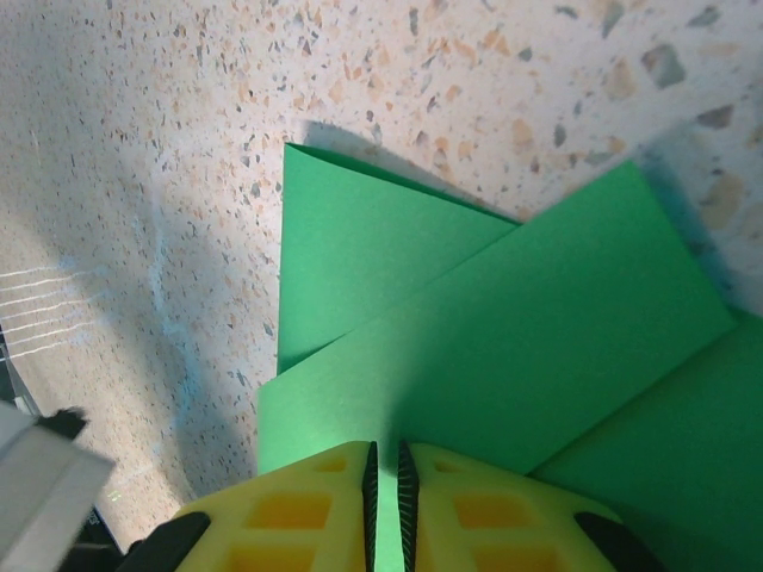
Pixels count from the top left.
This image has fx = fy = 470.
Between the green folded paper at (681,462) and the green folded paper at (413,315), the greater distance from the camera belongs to the green folded paper at (413,315).
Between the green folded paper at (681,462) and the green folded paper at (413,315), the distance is 0.04 m.
